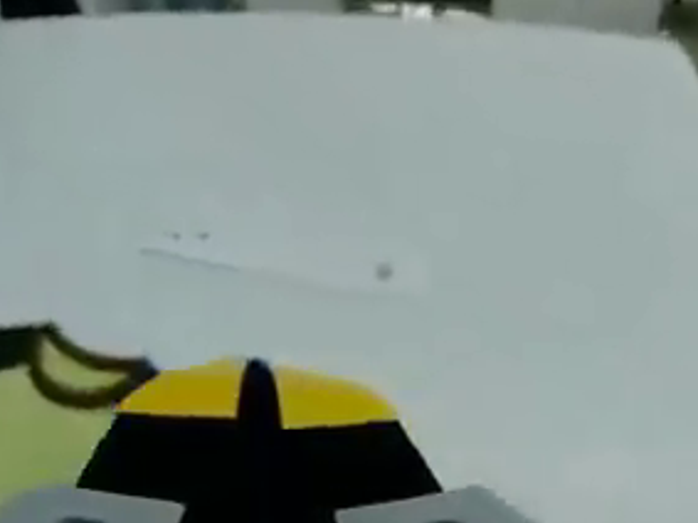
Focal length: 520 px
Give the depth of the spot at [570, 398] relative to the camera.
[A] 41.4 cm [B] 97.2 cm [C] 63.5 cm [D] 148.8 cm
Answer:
A
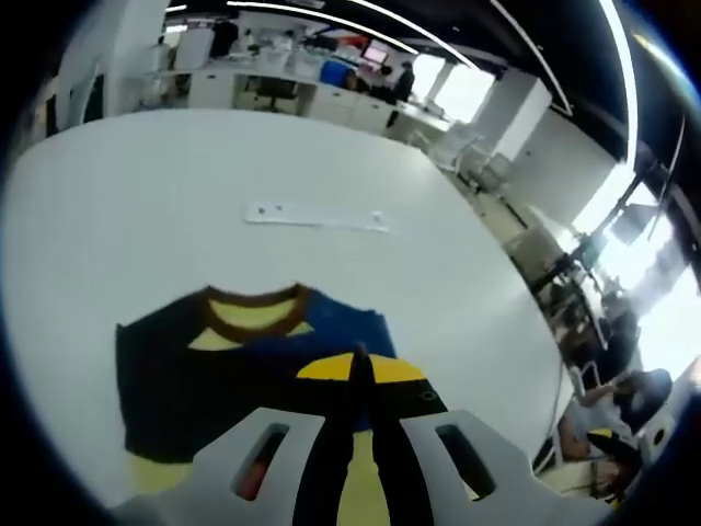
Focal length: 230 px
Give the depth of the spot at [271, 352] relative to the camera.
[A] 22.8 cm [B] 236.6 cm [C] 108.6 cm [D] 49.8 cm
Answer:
A
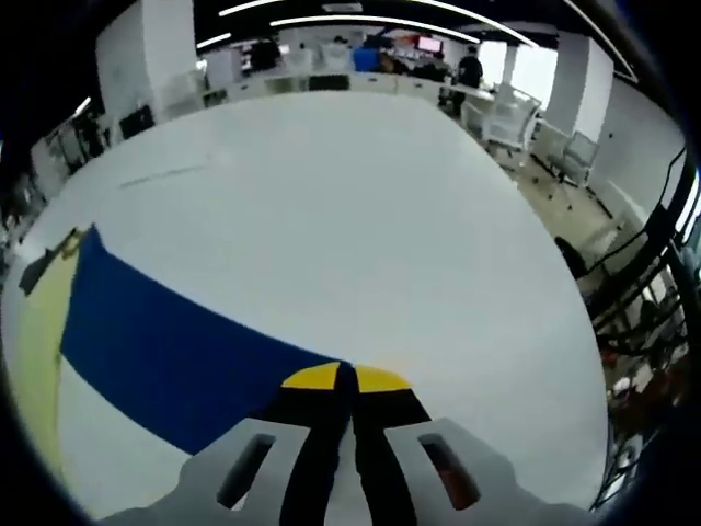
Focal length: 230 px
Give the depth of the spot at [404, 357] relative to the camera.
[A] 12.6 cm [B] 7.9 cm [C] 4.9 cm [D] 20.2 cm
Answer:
A
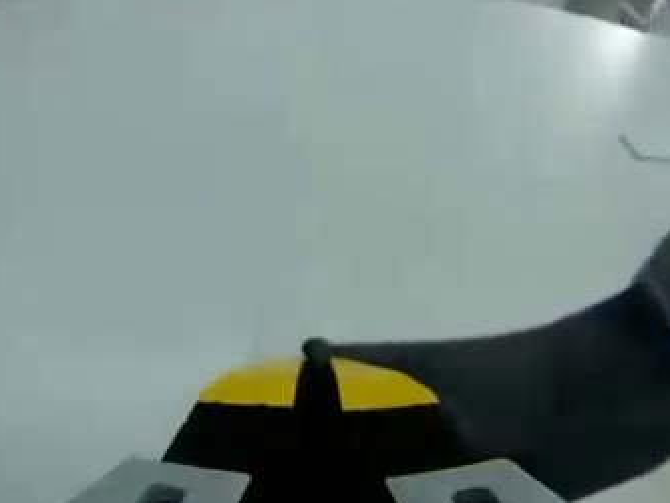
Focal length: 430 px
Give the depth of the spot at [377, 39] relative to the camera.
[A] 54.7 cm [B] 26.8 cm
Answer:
A
